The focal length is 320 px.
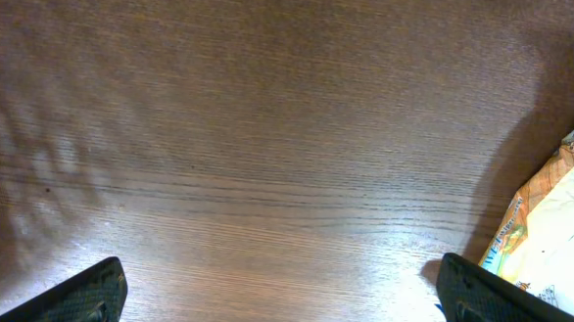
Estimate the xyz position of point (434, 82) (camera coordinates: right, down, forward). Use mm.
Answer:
(86, -46, 185)

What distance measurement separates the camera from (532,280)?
224 millimetres

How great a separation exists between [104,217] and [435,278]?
256 millimetres

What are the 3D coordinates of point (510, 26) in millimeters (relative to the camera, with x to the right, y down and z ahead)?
(121, -73, 171)

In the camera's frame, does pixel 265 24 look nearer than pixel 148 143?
Yes

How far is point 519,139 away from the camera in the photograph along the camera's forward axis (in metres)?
0.199

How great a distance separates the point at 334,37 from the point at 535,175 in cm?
16.0

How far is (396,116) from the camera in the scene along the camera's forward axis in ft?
0.637

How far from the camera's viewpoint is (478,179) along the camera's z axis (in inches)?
8.33

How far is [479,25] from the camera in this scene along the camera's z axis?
0.172 m

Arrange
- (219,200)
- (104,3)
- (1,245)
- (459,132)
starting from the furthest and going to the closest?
1. (1,245)
2. (219,200)
3. (459,132)
4. (104,3)

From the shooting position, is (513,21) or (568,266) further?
(568,266)

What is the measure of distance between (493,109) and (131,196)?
0.242 m

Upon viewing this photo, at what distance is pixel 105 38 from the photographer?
0.177m

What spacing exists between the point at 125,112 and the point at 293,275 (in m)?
0.169

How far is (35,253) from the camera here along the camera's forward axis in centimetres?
24.7

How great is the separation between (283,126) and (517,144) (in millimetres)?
148

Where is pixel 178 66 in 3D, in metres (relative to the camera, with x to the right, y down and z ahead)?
(-0.063, -0.055, 0.183)

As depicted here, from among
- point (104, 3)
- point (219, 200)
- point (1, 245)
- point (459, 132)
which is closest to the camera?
point (104, 3)

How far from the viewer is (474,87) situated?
0.609 feet

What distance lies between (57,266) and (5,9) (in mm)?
189

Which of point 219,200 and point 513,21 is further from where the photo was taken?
point 219,200

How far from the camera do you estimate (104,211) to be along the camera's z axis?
0.228 meters
